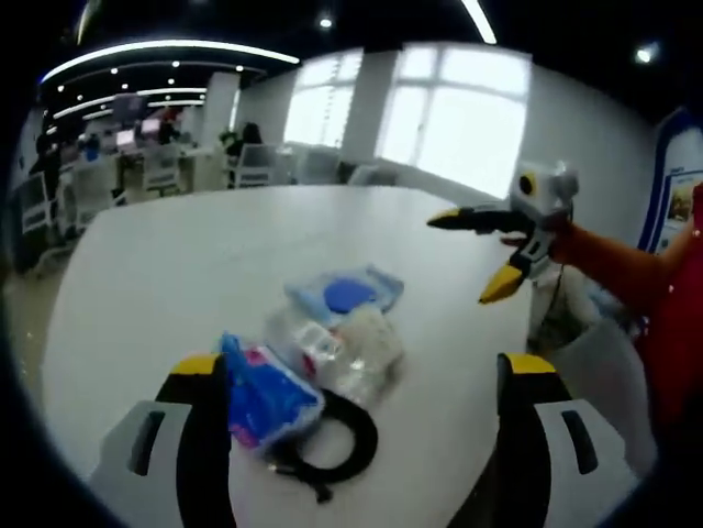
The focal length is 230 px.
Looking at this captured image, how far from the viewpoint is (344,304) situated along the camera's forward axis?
0.387m

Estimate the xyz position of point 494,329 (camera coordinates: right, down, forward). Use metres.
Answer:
(0.281, 0.147, 0.415)

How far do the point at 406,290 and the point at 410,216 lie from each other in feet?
2.229

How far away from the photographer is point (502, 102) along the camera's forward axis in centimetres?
172.4

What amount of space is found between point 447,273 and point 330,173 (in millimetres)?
2417

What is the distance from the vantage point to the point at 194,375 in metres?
0.064

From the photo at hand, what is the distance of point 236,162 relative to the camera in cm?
241.3

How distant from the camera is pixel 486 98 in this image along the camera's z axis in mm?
1824

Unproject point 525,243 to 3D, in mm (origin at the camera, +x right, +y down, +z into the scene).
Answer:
(182, -17, 211)

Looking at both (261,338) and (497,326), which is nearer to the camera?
(261,338)

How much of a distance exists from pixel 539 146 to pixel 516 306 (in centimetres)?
215.1

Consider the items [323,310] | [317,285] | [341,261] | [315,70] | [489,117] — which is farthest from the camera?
[315,70]

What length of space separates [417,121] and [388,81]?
79.3 centimetres

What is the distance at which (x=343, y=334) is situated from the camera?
0.912 feet

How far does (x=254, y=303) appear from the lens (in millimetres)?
351

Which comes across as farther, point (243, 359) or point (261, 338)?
point (261, 338)

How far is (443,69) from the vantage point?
2.005 meters

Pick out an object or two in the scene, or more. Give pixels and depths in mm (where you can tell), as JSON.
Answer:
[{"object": "blue disc", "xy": [348, 294], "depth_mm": 415}, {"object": "white round table", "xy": [187, 253], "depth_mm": 415}, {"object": "blue packet", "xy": [264, 396], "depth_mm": 172}, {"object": "orange sleeve", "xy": [614, 264]}, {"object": "black cable coil", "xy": [343, 446]}]
